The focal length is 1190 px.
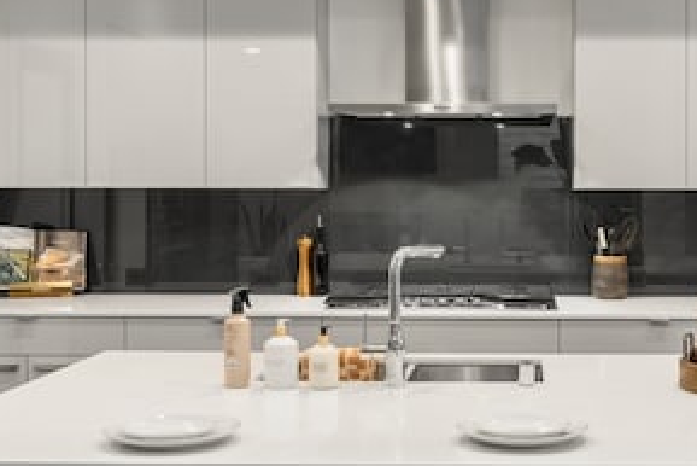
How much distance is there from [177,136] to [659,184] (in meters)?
1.97

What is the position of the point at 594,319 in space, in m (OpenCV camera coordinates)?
(0.93, 0.33, 4.46)

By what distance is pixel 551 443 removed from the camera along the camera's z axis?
86.2 inches

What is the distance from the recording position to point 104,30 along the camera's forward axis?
5021mm

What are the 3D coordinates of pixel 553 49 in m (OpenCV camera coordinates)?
(0.88, -0.79, 5.09)

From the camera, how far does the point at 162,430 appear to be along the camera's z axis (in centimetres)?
230

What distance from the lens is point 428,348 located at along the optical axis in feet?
15.0

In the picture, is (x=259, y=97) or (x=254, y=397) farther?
(x=259, y=97)

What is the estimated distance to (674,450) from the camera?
2149 millimetres

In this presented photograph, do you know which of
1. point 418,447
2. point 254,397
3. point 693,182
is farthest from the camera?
point 693,182

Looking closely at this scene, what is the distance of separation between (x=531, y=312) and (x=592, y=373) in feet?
4.68

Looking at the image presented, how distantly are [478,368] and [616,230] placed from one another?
2.14m

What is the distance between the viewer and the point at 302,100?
16.1 ft

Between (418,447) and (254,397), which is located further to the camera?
(254,397)

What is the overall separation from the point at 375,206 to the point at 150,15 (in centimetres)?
123

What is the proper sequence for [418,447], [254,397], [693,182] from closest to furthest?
[418,447], [254,397], [693,182]

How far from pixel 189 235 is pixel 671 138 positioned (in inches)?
84.8

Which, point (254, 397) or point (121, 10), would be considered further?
point (121, 10)

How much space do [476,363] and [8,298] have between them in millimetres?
2684

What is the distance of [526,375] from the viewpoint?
2993 millimetres

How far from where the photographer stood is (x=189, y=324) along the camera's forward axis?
4730 millimetres

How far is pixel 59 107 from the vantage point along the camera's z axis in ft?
16.7

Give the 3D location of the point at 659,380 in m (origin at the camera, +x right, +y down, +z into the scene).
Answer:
(0.79, 0.38, 2.97)
